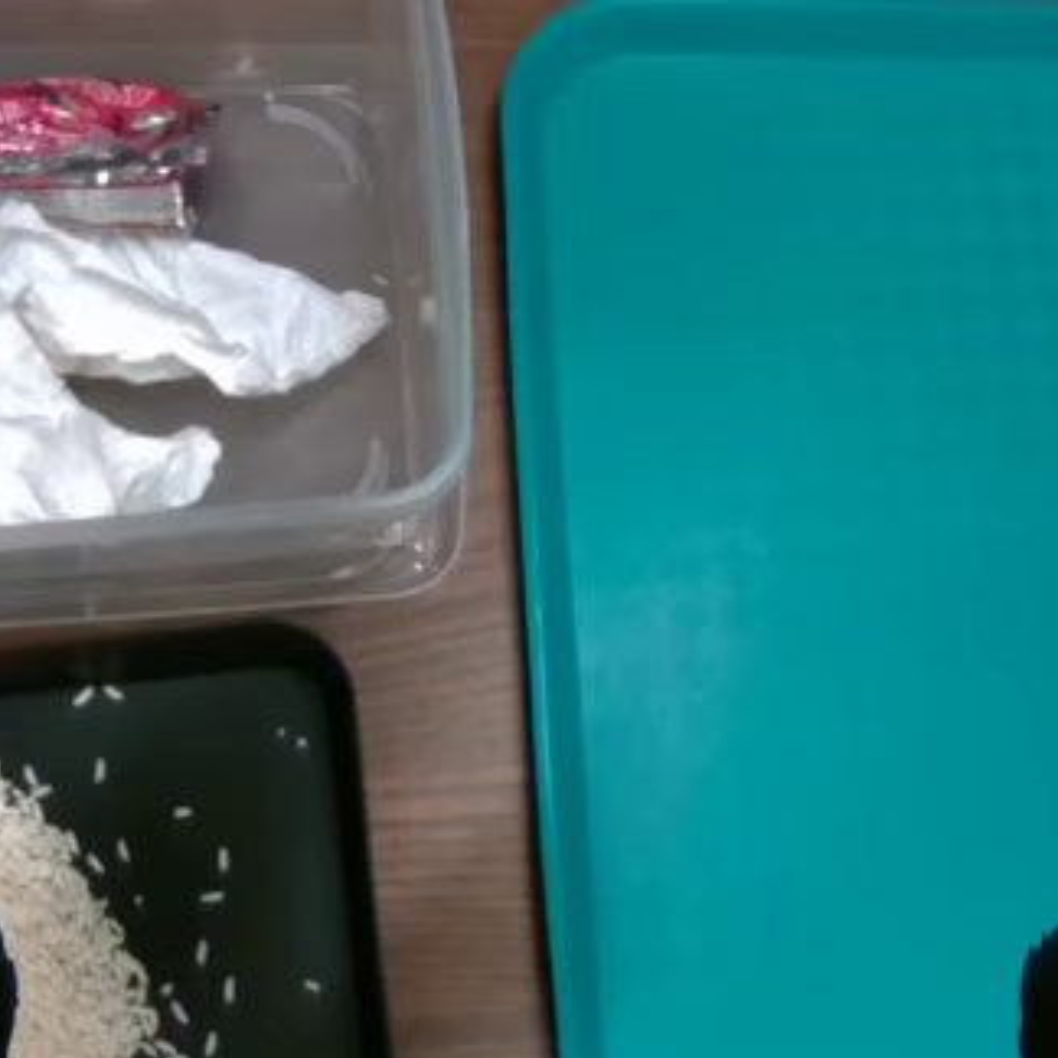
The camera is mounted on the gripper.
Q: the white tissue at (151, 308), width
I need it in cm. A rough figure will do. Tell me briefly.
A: A gripper closing on the white tissue at (151, 308) needs an opening of about 4 cm.
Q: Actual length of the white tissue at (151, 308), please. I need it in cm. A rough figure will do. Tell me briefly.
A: At full length, the white tissue at (151, 308) measures close to 10 cm.
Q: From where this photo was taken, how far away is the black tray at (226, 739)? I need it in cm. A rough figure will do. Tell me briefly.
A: Along the camera's viewing axis, the black tray at (226, 739) is 32 cm out.
